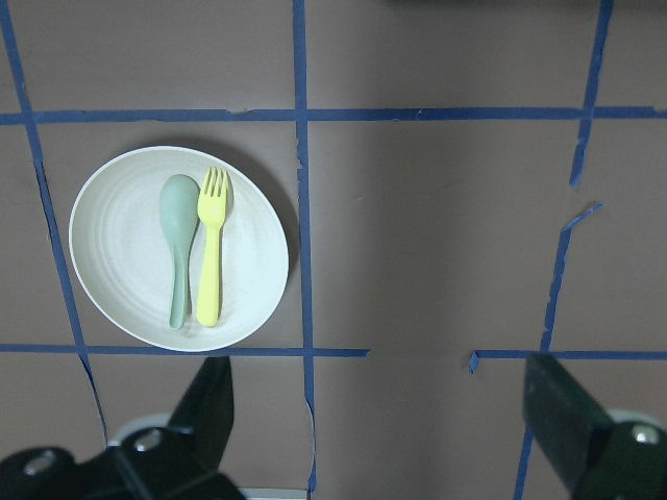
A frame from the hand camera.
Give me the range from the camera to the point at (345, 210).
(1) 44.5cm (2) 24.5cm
(1)
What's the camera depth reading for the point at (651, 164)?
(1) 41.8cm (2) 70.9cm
(1)
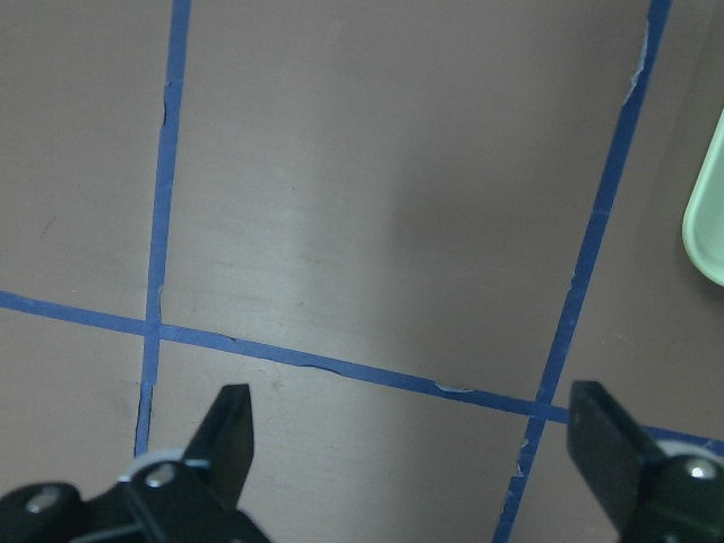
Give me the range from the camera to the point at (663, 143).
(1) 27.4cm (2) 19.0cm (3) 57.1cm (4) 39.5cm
(1)
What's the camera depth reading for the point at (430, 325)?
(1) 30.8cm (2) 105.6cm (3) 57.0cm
(1)
